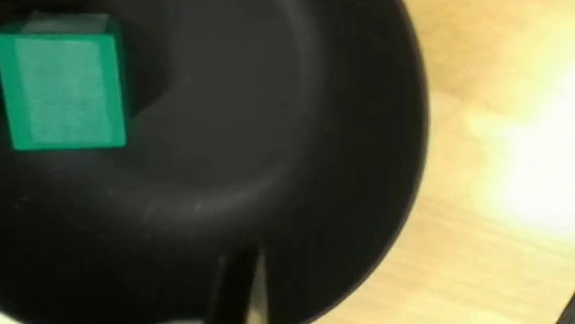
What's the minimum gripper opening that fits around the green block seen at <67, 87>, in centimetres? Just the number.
3.9
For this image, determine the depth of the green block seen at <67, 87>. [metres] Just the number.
0.250
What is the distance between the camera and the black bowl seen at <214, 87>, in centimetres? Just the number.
28.2
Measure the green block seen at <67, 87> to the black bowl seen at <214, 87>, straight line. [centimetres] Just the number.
5.4
